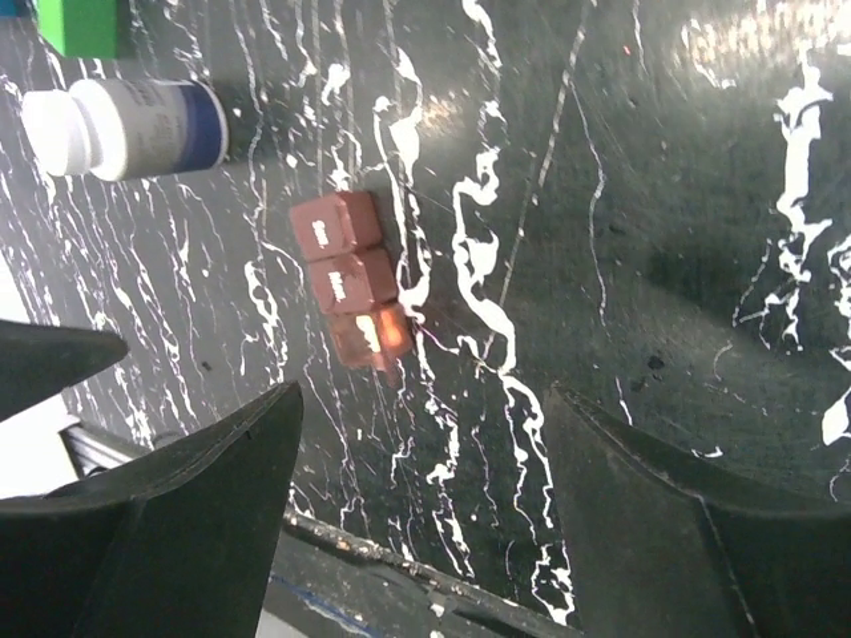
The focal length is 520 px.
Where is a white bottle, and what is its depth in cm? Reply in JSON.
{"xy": [111, 129], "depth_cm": 25.4}
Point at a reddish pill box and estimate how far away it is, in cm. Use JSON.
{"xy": [335, 225], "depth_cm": 24.3}
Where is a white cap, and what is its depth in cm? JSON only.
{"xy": [55, 122], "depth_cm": 24.3}
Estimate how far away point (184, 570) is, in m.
0.078
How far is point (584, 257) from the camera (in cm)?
20.0
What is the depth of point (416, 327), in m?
0.266
